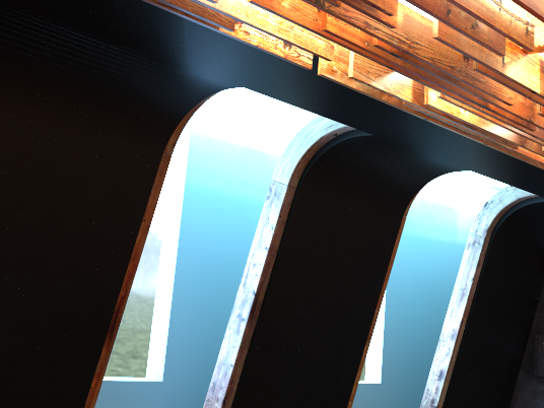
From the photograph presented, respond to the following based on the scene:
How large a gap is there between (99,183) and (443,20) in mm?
2725

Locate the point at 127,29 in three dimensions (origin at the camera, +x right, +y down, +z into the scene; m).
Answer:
(-0.74, -0.89, 4.46)

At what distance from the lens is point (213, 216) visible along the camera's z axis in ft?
26.2

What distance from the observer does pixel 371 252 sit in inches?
313

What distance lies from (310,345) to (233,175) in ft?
5.45

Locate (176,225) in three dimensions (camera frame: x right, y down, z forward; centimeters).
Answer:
(-82, 18, 770)

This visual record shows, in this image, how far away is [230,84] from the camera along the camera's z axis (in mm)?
5430

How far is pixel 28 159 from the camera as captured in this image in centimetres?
508

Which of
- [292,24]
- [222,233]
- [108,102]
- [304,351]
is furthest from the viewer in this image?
[222,233]

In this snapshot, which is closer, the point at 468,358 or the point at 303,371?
the point at 303,371

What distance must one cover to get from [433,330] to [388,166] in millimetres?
4050

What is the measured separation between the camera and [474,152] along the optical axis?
6.93 m

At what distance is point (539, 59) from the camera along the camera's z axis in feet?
14.9

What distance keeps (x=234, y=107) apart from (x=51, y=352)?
3.33 m

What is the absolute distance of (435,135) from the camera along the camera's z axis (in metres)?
6.40

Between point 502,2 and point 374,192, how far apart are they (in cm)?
415

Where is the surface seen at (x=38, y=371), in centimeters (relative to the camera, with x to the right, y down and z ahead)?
(-143, 102, 557)

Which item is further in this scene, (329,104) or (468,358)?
(468,358)

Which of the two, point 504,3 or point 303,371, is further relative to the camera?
point 303,371

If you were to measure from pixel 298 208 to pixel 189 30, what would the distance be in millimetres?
2867

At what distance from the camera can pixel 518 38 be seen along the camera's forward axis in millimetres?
3691

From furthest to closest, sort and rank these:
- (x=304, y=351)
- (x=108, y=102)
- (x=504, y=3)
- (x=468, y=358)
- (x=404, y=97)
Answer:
(x=468, y=358)
(x=304, y=351)
(x=108, y=102)
(x=404, y=97)
(x=504, y=3)

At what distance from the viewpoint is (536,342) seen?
10706mm
